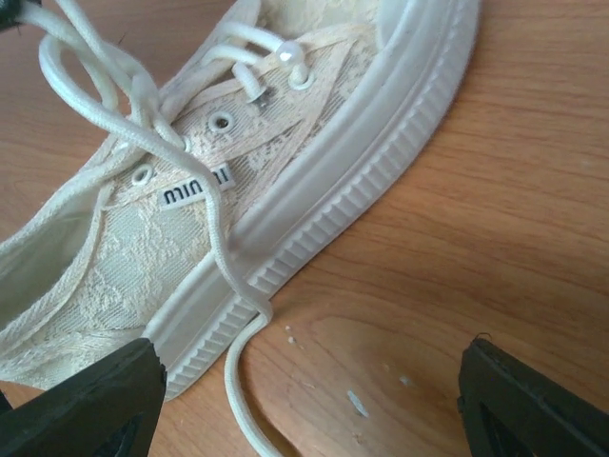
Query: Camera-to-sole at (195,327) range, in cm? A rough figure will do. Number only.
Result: 15
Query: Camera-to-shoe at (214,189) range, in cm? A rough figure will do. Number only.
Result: 12
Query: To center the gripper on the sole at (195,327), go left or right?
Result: left
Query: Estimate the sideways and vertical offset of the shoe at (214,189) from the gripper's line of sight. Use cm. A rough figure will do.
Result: 3 to the left / 3 up
